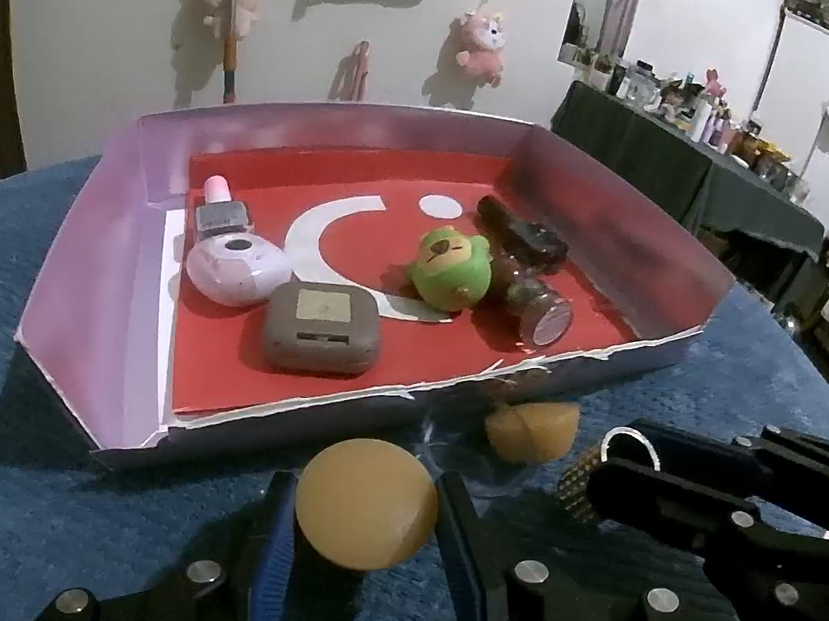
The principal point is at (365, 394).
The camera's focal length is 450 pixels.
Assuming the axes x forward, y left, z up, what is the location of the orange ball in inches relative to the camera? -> (4.3, 0.0, -1.4)
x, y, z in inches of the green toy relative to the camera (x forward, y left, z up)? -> (8.1, -1.6, 1.9)
